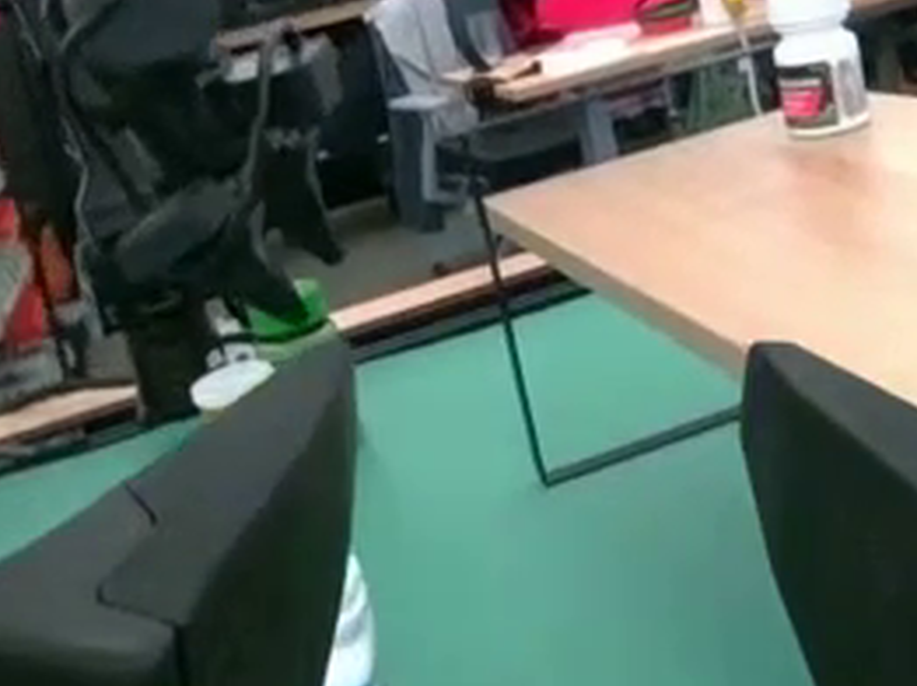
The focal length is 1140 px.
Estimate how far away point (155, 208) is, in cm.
56.0
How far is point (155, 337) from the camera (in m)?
0.709
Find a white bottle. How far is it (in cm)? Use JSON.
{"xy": [820, 50], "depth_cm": 46.3}
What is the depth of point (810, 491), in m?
0.090
